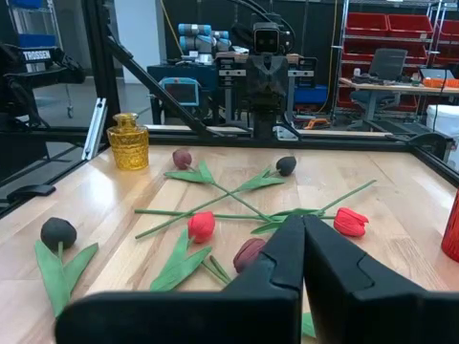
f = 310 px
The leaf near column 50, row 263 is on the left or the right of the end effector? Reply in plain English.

I'm going with left.

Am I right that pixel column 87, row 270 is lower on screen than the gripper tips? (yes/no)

Yes.

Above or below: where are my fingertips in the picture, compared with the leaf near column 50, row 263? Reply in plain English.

In the picture, the fingertips are above the leaf near column 50, row 263.

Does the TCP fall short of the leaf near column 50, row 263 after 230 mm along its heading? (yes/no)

No.

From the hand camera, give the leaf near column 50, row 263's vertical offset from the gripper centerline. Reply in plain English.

Moving 137 mm down aligns it.

